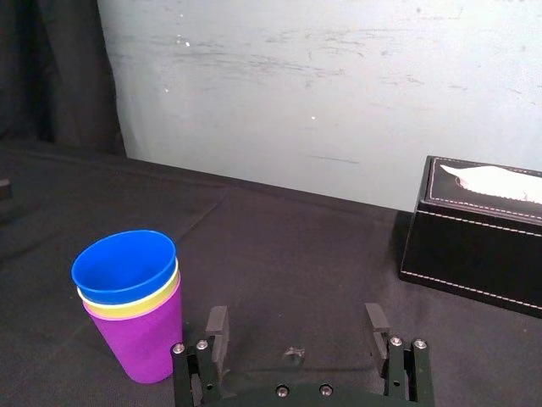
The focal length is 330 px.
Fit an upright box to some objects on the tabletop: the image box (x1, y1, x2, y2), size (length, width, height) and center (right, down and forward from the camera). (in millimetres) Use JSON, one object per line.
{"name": "purple cup", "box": [83, 280, 182, 384], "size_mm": [55, 15, 81], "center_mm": [-84, 103, 229]}

